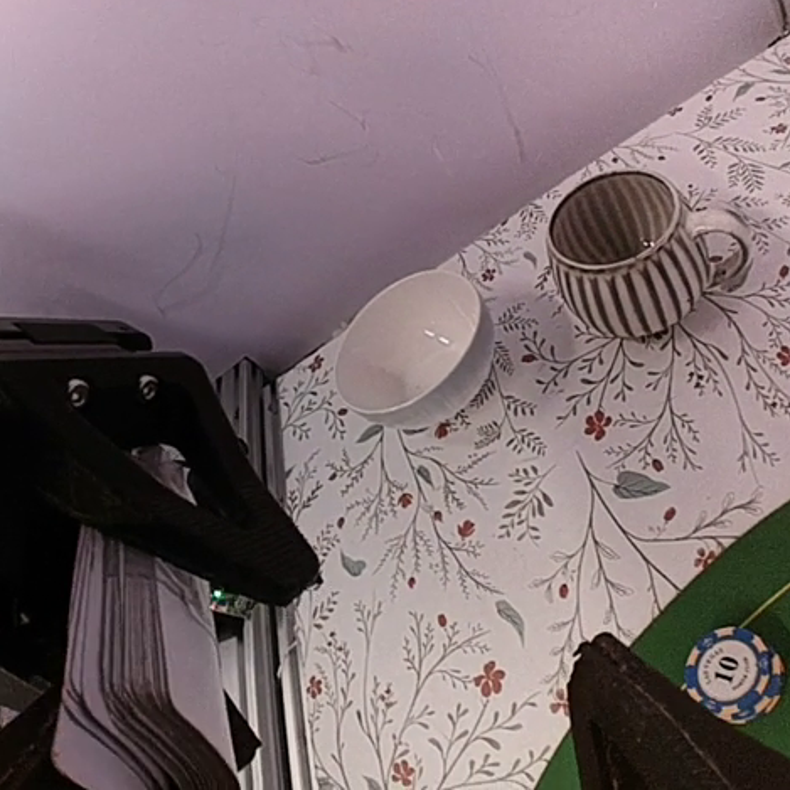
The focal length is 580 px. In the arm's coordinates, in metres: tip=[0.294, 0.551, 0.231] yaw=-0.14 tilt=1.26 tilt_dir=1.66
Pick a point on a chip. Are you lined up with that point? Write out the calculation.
Chip: at (735, 676)
Where the gripper would land if lowered vertically: (623, 729)
Offset right in the picture: about 0.059 m
Offset up in the picture: about 0.005 m
Picture right, in the arm's axes = (cos(yaw), sin(yaw)) = (cos(-0.14), sin(-0.14)) = (0.990, -0.140)
Picture up, in the arm's axes = (-sin(yaw), cos(yaw)) = (0.140, 0.990)
Move = offset right * picture right + offset up * picture up = 0.059 * (0.990, -0.140) + 0.005 * (0.140, 0.990) = (0.059, -0.003) m
New position = tip + move = (0.294, 0.551) + (0.059, -0.003) = (0.353, 0.548) m
Length of the move = sqrt(0.059^2 + (-0.003)^2) = 0.059 m
Lined up (within 0.02 m)? 0.059 >= 0.02, so no
